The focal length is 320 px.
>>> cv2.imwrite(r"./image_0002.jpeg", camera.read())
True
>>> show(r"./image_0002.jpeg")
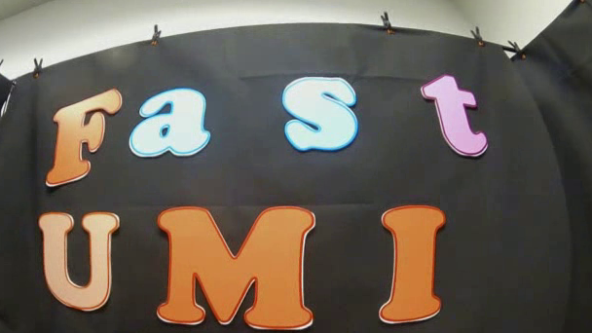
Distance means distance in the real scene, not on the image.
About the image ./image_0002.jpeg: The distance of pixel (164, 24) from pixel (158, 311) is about 113.0 cm.
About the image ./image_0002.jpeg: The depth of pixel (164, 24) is 105.0 cm.
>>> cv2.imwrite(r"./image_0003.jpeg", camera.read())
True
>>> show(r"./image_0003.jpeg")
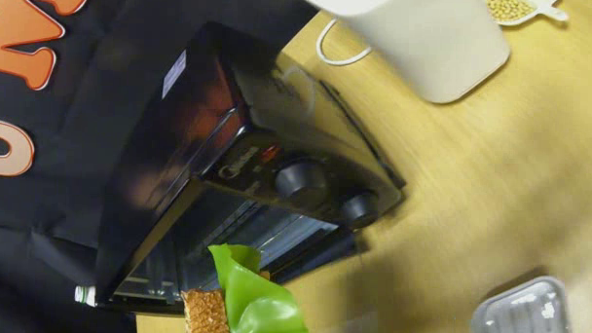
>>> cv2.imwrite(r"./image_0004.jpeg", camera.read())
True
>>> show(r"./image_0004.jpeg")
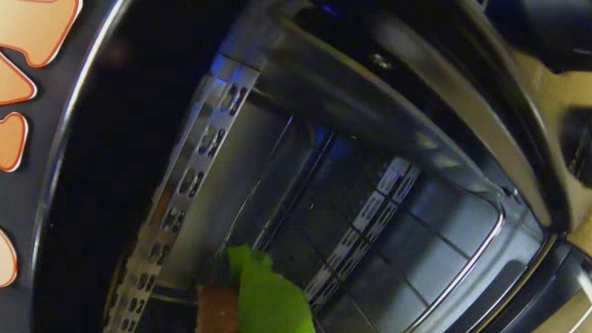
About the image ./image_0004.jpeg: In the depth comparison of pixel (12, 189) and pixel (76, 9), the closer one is pixel (76, 9).
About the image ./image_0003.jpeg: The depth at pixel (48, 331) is 63.8 cm.
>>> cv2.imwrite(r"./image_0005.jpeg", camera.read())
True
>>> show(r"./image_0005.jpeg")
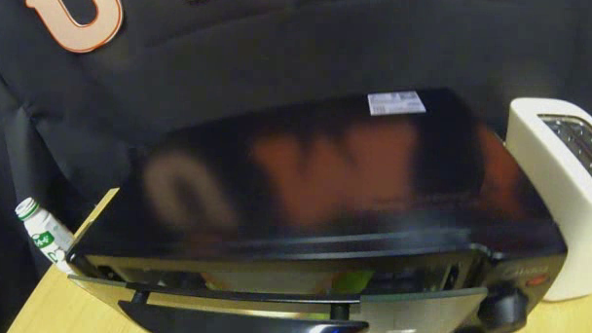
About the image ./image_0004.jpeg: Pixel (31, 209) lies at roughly 43.4 cm from the camera.
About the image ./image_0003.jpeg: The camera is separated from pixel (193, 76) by 26.0 cm.
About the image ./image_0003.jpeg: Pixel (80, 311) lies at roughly 75.6 cm from the camera.
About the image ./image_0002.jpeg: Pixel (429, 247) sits 65.7 cm from the camera.
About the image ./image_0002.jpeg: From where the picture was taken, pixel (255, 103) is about 79.2 cm away.
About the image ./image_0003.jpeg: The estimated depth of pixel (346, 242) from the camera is 31.1 cm.
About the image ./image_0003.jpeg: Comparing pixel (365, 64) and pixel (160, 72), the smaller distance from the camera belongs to pixel (365, 64).
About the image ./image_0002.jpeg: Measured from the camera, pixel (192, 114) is 78.7 cm away.
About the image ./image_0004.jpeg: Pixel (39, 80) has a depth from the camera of 36.0 cm.
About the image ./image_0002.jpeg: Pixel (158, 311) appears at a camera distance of 59.7 cm.
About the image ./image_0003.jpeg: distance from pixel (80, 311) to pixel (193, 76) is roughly 99.6 cm
